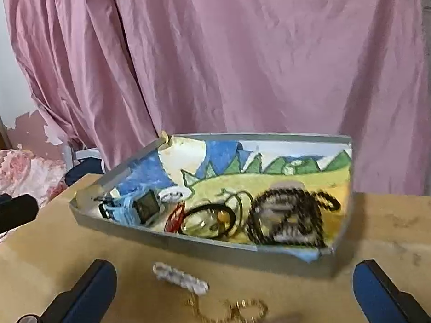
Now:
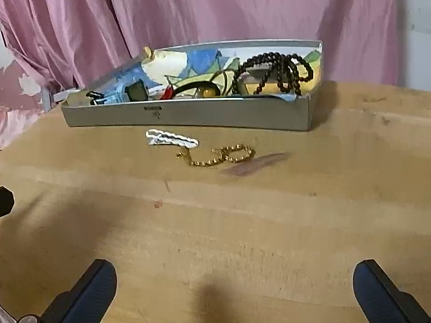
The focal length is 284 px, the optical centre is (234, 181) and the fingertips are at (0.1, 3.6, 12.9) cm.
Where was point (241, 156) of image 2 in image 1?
[252, 317]
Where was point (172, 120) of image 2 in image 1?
[182, 251]
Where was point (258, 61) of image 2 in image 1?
[278, 192]
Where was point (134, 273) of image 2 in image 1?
out of view
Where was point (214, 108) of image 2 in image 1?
[226, 251]
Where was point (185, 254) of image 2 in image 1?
out of view
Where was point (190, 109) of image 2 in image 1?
[201, 248]
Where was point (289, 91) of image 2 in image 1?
[310, 236]
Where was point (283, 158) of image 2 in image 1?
[299, 322]
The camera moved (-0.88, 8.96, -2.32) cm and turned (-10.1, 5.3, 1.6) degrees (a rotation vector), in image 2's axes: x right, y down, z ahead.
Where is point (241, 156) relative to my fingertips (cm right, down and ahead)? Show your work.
In image 1: (252, 317)
Lens distortion: too large to triangulate
Estimated depth ~ 24.6 cm
Right of the camera = (x - centre x) * depth / focal length = (241 - 234) * 24.6 / 284 = 0.6 cm
Down from the camera = (y - centre y) * depth / focal length = (156 - 181) * 24.6 / 284 = -2.2 cm
Offset = (right, down, depth) - fingertips = (0.6, -2.2, 24.6) - (0.1, 3.6, 12.9) = (0.5, -5.8, 11.7) cm
Between the fingers? no
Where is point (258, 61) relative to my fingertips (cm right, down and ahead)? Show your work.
In image 1: (278, 192)
Lens distortion: too large to triangulate
Estimated depth ~ 26.7 cm
Right of the camera ~ 2.4 cm
Down from the camera ~ -12.1 cm
Offset = (right, down, depth) - fingertips = (2.4, -12.1, 26.7) - (0.1, 3.6, 12.9) = (2.3, -15.7, 13.8) cm
Between the fingers? no
